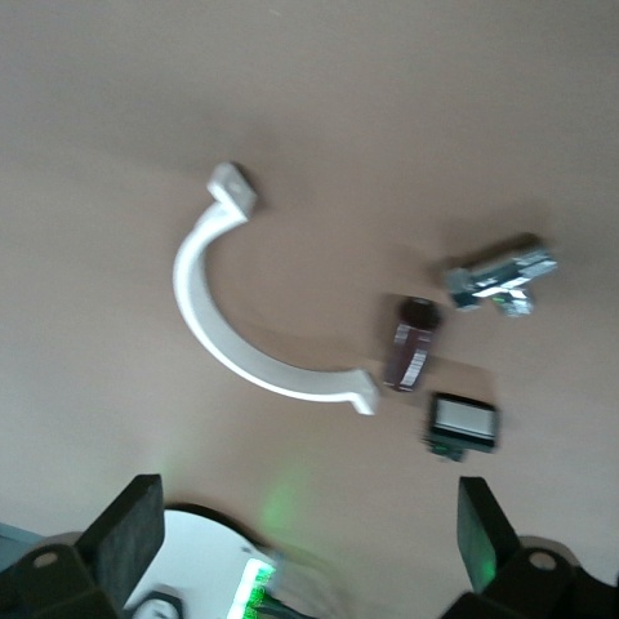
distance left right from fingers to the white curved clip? Right by 0.019 m
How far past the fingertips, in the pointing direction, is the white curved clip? Approx. 0.201 m
